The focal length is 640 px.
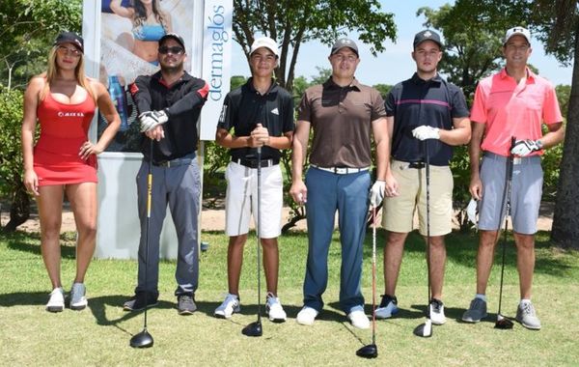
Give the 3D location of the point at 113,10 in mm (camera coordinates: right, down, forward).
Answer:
(-2150, -2115, 7770)

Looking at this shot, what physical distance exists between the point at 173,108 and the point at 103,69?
10.4 ft

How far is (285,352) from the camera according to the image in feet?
14.6

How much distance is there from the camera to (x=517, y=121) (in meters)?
5.20

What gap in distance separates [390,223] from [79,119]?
2.75 m

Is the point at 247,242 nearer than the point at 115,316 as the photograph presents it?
No

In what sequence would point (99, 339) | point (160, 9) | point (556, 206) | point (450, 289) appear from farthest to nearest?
point (556, 206) > point (160, 9) > point (450, 289) > point (99, 339)

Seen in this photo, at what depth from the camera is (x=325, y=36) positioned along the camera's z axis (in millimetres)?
22781

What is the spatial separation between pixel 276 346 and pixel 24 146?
2.59 meters

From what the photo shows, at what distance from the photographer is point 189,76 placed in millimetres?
5355

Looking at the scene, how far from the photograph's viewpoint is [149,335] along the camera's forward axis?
454 cm

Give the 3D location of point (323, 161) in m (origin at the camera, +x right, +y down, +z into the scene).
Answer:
(0.27, -0.17, 5.09)

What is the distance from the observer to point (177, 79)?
530 cm

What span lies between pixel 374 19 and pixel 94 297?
16649mm

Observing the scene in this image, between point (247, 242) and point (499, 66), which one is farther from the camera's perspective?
point (499, 66)

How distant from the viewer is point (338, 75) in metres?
5.07

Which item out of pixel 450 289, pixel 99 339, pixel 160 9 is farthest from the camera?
pixel 160 9

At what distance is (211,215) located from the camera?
12812 millimetres

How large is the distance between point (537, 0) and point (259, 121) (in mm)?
6859

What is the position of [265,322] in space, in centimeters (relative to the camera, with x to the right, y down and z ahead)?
(-19, 112, 514)

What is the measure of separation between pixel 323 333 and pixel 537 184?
2170 millimetres

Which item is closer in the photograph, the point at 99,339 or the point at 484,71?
the point at 99,339

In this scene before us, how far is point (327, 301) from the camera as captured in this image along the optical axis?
5.95m
